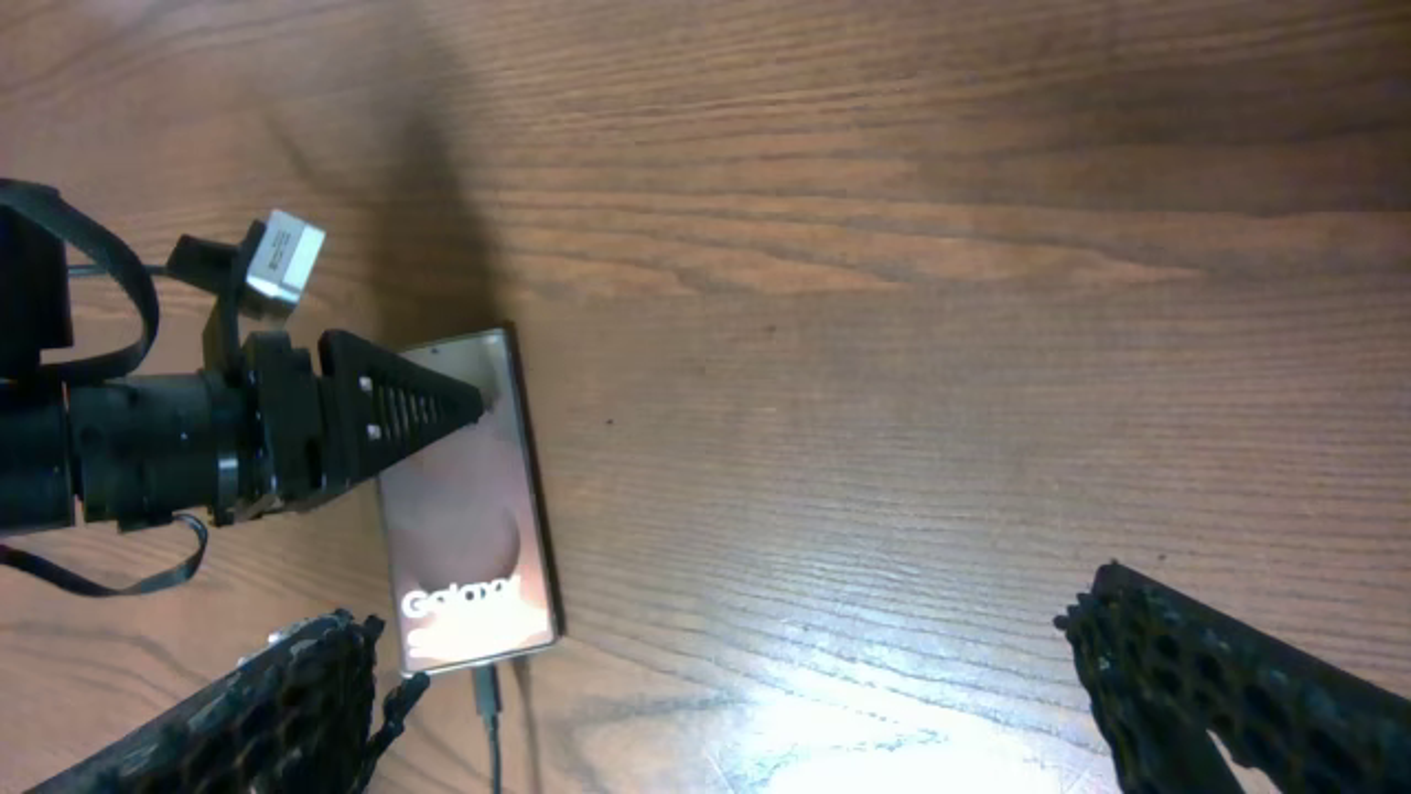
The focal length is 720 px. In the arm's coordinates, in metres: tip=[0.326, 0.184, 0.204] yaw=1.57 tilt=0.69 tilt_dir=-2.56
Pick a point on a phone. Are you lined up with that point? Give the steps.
Phone: pixel (464, 521)
Spot straight below the gripper: (922, 547)
Gap right in the picture ≈ -0.227 m
Gap up in the picture ≈ 0.006 m
Picture right, in the arm's axes = (cos(yaw), sin(yaw)) = (cos(1.57), sin(1.57)) = (0.001, 1.000)
Picture up, in the arm's axes = (-sin(yaw), cos(yaw)) = (-1.000, 0.001)
Move = gap right × picture right + gap up × picture up = -0.227 × (0.001, 1.000) + 0.006 × (-1.000, 0.001) = (-0.006, -0.227) m
New position = tip + move = (0.326, 0.184) + (-0.006, -0.227) = (0.320, -0.043) m
Length of the move = √((-0.006)² + (-0.227)²) = 0.227 m
Lined up (within 0.02 m)? 0.227 ≥ 0.02, so no
